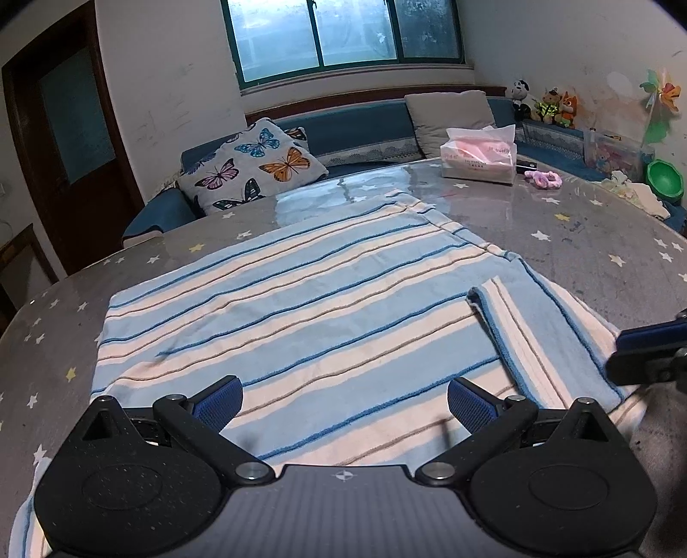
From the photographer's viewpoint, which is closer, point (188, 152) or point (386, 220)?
point (386, 220)

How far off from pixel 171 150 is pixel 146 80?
513 mm

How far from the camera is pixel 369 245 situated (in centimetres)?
33.0

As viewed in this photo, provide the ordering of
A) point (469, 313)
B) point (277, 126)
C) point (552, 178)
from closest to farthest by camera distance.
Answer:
1. point (469, 313)
2. point (552, 178)
3. point (277, 126)

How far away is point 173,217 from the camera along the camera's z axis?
47.45 inches

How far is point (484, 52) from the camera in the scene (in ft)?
6.370

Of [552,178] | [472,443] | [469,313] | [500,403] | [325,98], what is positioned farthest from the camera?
[325,98]

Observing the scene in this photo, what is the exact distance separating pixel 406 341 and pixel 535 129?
2.279 m

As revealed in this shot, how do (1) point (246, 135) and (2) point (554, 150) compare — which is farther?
(2) point (554, 150)

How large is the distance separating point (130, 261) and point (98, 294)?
0.285ft

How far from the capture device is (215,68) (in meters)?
1.399

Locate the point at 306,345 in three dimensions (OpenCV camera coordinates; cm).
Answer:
(-2.9, 3.2, 23.4)

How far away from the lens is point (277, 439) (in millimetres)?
173

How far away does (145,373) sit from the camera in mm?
230

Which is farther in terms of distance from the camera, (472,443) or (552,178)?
(552,178)

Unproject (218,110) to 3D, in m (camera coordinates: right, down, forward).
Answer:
(-0.761, -1.140, 1.553)

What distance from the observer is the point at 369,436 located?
16.4 cm

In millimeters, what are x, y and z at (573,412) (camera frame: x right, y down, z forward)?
(73, 35, 79)

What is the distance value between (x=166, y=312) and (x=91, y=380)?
11.2 cm

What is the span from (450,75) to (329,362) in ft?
9.805

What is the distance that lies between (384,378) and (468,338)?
6.4 cm

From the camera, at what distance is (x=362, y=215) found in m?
0.393

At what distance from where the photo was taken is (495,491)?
49 millimetres
